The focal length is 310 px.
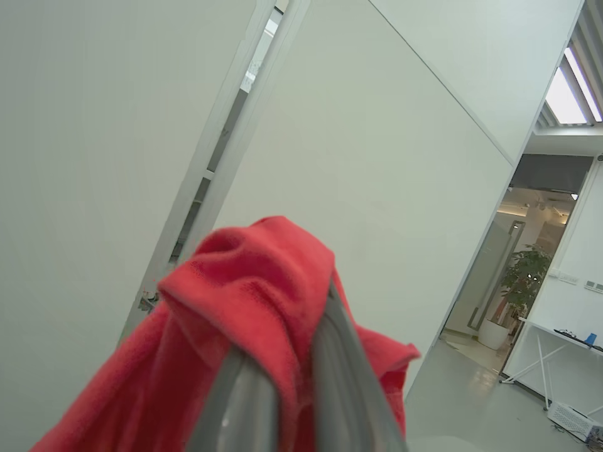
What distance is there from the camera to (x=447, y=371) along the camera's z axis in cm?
288.6

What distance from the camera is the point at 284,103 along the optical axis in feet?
2.047

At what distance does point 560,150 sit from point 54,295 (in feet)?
13.513

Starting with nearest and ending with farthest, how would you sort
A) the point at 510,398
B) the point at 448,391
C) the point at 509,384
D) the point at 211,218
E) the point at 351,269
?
1. the point at 211,218
2. the point at 351,269
3. the point at 448,391
4. the point at 510,398
5. the point at 509,384

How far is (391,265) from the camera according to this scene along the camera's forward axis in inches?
36.47

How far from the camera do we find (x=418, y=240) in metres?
0.966

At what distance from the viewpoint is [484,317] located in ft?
13.922

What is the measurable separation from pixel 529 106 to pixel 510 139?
0.499 ft

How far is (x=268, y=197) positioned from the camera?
65.8 centimetres

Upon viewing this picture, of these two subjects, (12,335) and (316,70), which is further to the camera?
(316,70)

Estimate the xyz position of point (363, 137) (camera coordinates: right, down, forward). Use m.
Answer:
(0.149, -0.213, 0.752)

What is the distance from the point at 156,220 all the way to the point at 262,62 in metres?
0.359

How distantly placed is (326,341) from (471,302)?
490.2 centimetres

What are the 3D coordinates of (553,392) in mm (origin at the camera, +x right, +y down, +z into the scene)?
(2322, 1535, 2852)

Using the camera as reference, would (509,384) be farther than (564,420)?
Yes

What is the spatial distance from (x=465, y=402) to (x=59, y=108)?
293.6 cm

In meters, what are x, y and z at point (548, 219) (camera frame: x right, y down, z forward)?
(2.979, -0.079, 3.785)

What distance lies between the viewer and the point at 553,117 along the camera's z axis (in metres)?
2.753

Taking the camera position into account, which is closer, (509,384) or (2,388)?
(2,388)

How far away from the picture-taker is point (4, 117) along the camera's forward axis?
1.308ft

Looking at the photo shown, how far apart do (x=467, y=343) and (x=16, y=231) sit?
469.7 centimetres

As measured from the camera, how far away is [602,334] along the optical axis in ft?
8.996

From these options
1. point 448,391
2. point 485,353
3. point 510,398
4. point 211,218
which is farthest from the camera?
point 485,353
